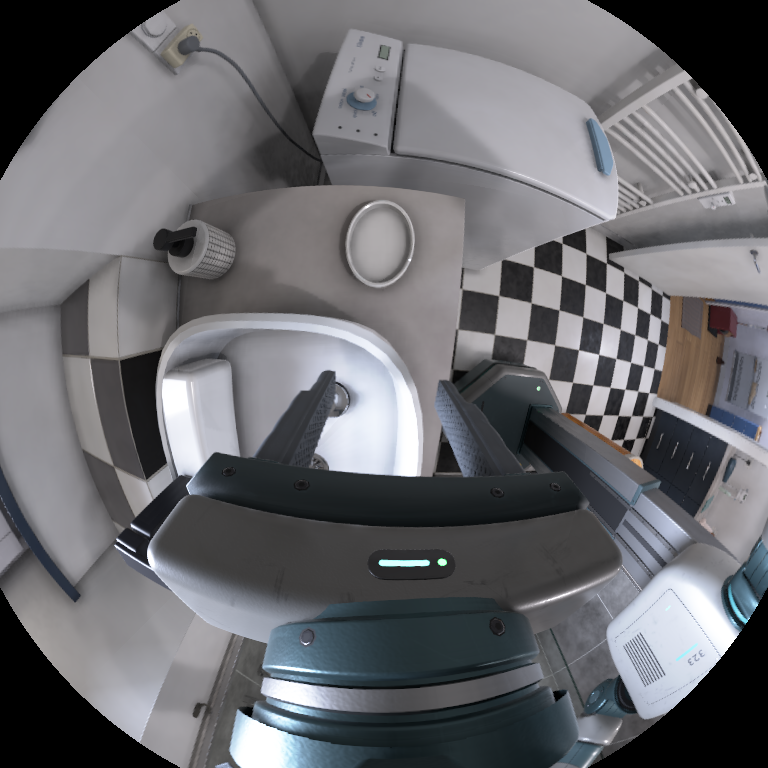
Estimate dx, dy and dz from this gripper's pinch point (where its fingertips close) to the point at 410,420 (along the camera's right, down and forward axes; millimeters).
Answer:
(24, 31, 45)

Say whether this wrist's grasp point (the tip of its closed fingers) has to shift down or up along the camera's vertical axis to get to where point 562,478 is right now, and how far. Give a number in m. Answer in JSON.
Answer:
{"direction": "down", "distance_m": 0.030}

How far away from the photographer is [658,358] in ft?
4.135

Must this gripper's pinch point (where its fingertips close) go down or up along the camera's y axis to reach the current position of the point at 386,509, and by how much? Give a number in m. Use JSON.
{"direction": "down", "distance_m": 0.029}

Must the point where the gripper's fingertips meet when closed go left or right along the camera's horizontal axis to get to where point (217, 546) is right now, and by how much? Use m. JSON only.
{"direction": "left", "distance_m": 0.039}

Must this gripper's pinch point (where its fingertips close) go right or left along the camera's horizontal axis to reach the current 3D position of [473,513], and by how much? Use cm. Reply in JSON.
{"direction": "right", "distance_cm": 2.3}

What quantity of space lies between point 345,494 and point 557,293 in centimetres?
156.0

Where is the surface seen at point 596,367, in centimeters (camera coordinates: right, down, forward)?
(134.6, -10.5, 127.5)

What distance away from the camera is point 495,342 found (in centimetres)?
123.8

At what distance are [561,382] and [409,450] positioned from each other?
1.438 m

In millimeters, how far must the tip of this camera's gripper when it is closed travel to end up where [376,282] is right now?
195

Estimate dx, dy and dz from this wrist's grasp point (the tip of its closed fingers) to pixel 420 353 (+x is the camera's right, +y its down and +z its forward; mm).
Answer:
(51, -48, 165)

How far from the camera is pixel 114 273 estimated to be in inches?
7.68

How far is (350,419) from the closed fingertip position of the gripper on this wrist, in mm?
177

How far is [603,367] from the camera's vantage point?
1.276m

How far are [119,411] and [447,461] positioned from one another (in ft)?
4.709

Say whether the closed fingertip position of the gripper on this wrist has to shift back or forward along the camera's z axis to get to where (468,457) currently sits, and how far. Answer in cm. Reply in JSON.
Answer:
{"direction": "back", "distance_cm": 8.2}

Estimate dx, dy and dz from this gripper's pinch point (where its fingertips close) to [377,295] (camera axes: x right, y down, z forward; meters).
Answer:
(-0.011, -0.128, 0.144)

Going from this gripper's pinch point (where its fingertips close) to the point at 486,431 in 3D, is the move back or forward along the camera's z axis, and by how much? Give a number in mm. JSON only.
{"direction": "back", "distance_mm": 79}

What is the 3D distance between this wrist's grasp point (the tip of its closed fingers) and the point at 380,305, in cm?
18.7
